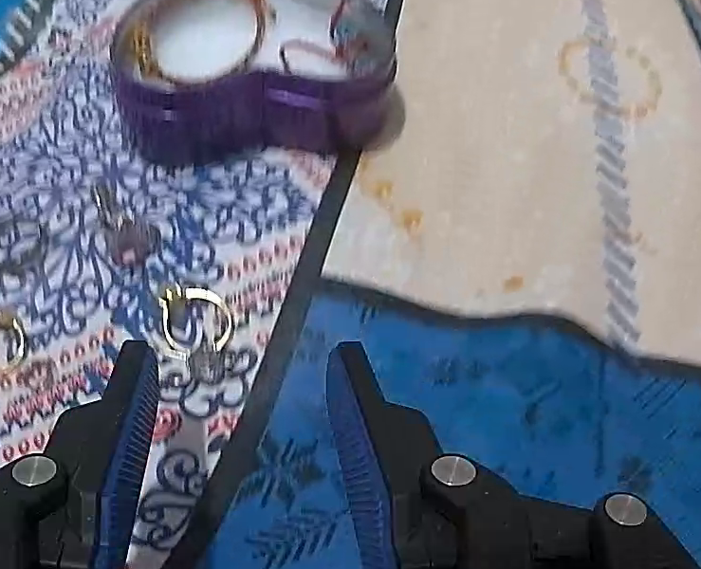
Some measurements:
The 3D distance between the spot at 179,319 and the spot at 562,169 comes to 14.8 centimeters.
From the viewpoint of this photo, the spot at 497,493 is 8.0 centimeters away.
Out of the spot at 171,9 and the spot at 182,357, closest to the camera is the spot at 182,357.
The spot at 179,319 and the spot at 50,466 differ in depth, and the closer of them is the spot at 50,466.
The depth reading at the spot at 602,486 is 13.4 centimeters.
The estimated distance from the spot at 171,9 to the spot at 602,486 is 21.3 centimeters.
